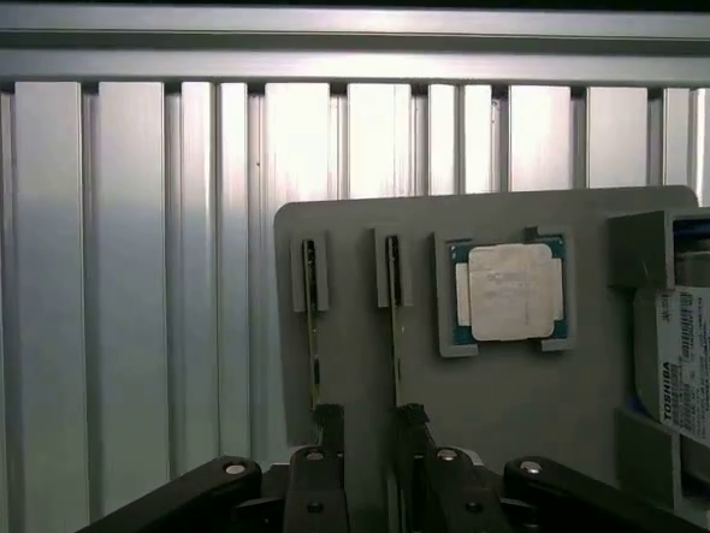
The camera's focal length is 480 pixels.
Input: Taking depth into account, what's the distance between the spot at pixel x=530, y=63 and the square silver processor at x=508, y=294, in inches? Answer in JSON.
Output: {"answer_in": 4.6}
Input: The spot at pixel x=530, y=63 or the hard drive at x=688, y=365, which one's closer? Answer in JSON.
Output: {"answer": "hard drive at x=688, y=365"}
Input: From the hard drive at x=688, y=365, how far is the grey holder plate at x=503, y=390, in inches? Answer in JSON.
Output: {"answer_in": 3.0}
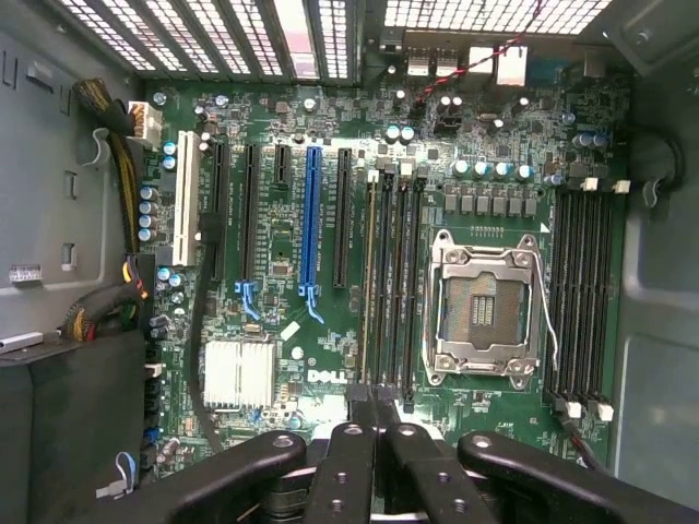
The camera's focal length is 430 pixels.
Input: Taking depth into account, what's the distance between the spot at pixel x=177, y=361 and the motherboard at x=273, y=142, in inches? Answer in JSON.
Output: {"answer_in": 6.4}
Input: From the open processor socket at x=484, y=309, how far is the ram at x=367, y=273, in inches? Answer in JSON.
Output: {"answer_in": 3.2}
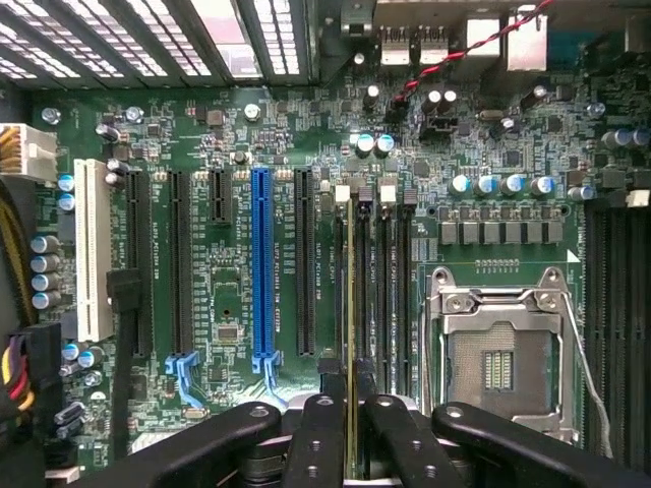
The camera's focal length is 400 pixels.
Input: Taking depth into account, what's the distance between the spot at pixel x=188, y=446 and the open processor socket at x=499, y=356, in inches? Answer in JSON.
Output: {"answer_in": 6.5}
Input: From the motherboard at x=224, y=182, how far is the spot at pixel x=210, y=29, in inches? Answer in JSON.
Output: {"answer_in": 2.6}
